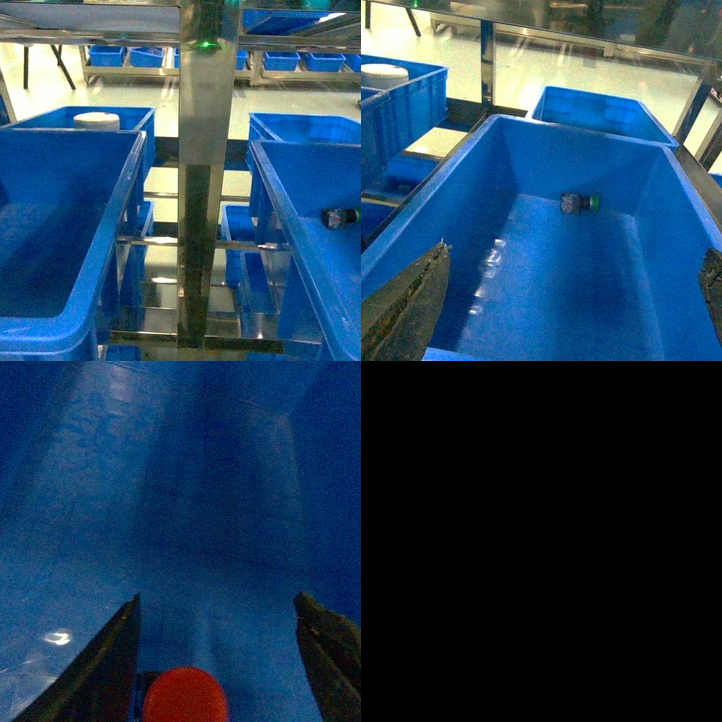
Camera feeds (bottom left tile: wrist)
How far left or right of the fingertips is the red button at pixel [184, 696], in cm? -> left by 1.0
In the approach direction, what's the distance between the fingertips and the smooth blue bin at pixel [205, 491], in cm? -> 25.1
